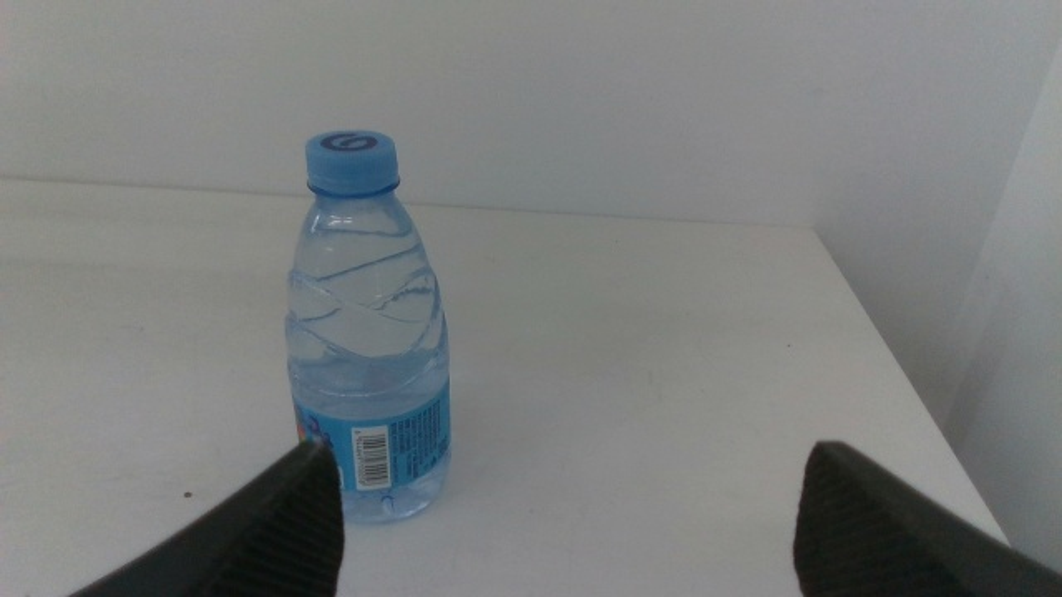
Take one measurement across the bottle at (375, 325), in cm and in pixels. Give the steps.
Actual size ≈ 6.4 cm
Opposite edges: (285, 329), (445, 323)
Apparent size = √((445 − 285)² + (329 − 323)²) = 160 px
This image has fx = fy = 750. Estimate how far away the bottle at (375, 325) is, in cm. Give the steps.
Distance = focal length × actual size / apparent size = 750 × 6.4 / 160 = 30.0 cm
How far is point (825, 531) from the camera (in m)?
0.11
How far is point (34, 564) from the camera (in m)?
0.31
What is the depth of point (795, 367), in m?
0.47
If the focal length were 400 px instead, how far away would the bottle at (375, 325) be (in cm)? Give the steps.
Distance = focal length × actual size / apparent size = 400 × 6.4 / 160 = 16.0 cm
